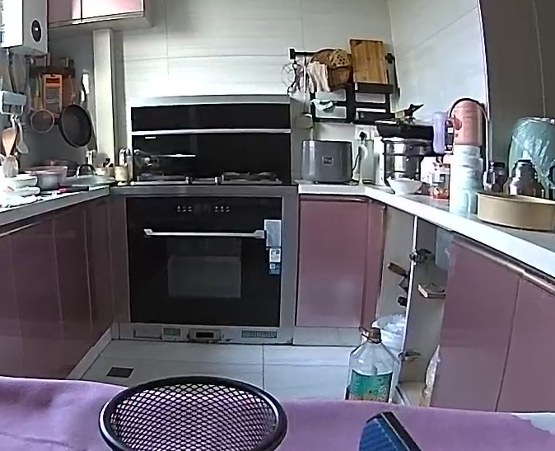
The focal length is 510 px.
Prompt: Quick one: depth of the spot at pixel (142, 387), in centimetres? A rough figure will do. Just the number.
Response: 25

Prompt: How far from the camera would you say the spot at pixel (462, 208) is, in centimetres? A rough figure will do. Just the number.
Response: 146

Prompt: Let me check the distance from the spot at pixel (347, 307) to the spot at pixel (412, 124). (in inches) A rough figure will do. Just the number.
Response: 37

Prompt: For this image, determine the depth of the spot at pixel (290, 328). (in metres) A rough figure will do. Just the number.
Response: 2.46

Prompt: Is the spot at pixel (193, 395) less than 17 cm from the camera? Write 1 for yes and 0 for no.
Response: 0

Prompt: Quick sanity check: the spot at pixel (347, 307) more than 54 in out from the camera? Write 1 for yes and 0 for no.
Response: 1

